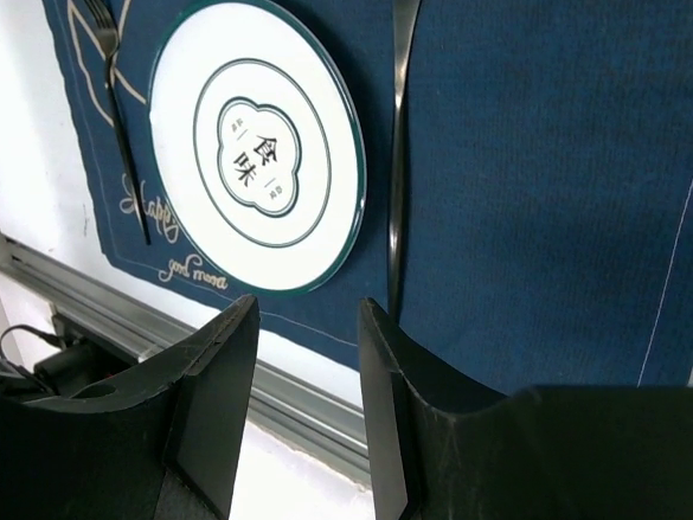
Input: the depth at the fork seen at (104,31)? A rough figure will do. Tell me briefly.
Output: About 14 in from the camera.
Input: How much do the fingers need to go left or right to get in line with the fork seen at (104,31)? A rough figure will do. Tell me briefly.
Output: Probably 6 in left.
